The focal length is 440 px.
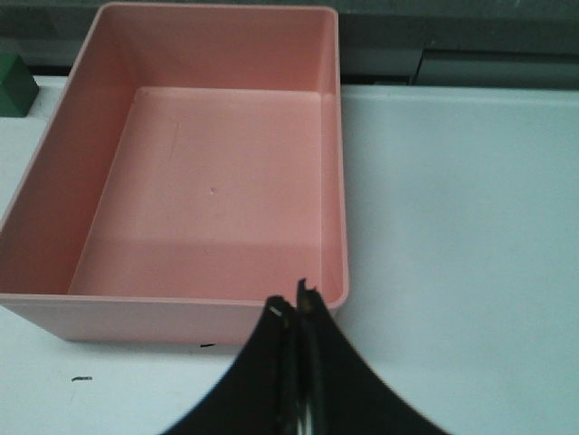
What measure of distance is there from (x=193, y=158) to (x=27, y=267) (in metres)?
0.195

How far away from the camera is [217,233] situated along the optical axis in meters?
0.418

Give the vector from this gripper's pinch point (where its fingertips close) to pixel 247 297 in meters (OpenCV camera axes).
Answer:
(-0.036, 0.046, 0.265)

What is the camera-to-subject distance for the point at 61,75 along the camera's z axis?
55.0 cm

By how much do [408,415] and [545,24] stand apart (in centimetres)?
51.4

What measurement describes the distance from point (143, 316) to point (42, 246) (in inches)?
4.38

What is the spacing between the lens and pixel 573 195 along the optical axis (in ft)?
1.479

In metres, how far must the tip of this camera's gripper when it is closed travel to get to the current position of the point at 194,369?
0.266

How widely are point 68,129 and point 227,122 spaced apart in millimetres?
170

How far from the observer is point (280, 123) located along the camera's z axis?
1.641 ft

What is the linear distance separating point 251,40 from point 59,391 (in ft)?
1.203

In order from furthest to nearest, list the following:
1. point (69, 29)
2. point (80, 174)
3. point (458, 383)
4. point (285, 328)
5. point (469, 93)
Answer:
point (469, 93)
point (69, 29)
point (80, 174)
point (458, 383)
point (285, 328)

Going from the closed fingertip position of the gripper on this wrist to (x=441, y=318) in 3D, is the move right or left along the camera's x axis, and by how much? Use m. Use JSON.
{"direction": "right", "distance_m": 0.128}

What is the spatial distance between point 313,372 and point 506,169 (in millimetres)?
456

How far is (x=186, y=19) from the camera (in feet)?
1.488

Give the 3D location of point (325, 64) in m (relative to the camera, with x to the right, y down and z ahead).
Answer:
(0.042, -0.152, 0.480)

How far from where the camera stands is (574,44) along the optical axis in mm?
479

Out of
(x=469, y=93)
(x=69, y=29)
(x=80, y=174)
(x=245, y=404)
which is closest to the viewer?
(x=245, y=404)

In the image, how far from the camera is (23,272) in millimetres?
323

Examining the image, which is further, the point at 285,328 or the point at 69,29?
the point at 69,29

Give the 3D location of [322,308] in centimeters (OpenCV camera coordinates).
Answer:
(0.8, 2.3, 10.3)

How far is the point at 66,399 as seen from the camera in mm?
341

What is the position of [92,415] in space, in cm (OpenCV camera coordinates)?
(-14.4, 15.5, 33.4)

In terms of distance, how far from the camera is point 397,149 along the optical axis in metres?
0.484

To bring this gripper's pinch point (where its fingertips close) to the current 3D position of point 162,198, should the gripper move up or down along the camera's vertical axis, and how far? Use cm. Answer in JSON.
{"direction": "up", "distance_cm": 4.1}

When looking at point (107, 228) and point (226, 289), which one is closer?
point (226, 289)
